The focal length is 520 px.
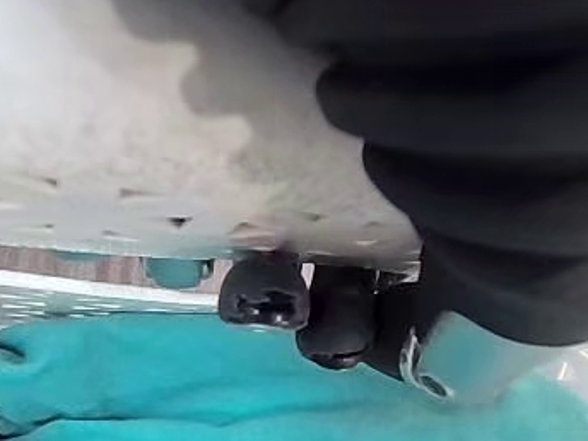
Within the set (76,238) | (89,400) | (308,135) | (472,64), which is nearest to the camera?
(472,64)

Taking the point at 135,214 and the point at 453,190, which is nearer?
the point at 453,190

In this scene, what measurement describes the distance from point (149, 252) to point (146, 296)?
0.057m

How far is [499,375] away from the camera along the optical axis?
9.5 cm

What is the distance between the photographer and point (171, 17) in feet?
0.208

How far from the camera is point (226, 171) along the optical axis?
0.077 metres

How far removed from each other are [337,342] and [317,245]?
2.6cm

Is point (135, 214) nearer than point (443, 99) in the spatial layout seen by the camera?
No

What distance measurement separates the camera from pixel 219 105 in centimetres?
6.9

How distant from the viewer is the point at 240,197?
84 mm

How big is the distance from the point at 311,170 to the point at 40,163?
3.8 centimetres

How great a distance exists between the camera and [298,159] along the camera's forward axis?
0.077 m

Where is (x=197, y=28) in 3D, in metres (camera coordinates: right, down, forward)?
(-0.012, -0.023, 0.065)

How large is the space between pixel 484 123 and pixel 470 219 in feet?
0.046

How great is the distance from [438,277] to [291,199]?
0.091ft

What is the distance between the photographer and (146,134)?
0.070 meters

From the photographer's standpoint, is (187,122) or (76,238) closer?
(187,122)

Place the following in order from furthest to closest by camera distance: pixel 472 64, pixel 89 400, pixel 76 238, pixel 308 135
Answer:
pixel 89 400, pixel 76 238, pixel 308 135, pixel 472 64

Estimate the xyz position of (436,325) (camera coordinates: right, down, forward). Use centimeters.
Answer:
(2.6, 1.9, 9.2)

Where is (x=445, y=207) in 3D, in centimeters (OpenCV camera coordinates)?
(1.9, -0.1, 6.5)

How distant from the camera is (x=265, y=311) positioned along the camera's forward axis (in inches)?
4.17

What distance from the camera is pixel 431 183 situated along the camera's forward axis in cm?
6.6
